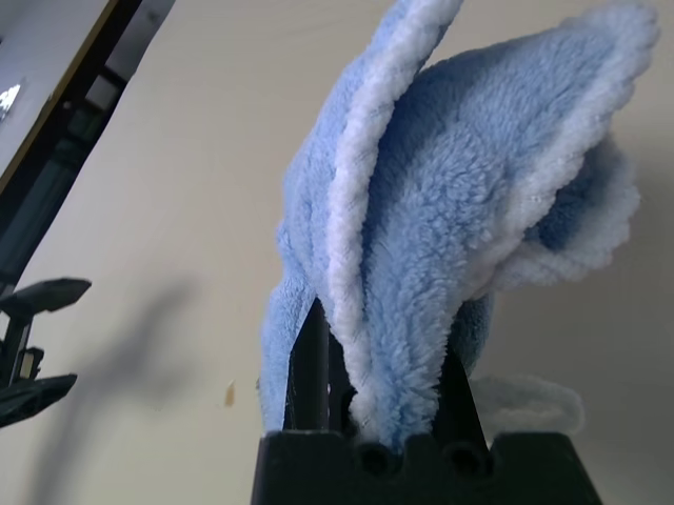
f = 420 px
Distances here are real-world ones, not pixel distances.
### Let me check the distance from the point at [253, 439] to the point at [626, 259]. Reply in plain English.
The point at [253, 439] and the point at [626, 259] sit about 25.0 cm from each other.

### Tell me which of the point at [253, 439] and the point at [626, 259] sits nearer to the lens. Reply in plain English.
Out of the point at [253, 439] and the point at [626, 259], closest to the camera is the point at [626, 259].

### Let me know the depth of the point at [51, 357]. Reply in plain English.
The point at [51, 357] is at a depth of 52.2 cm.

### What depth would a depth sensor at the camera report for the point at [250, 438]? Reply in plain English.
Along the camera's viewing axis, the point at [250, 438] is 28.9 cm out.

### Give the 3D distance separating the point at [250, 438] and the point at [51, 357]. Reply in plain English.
The distance separating the point at [250, 438] and the point at [51, 357] is roughly 37.9 cm.

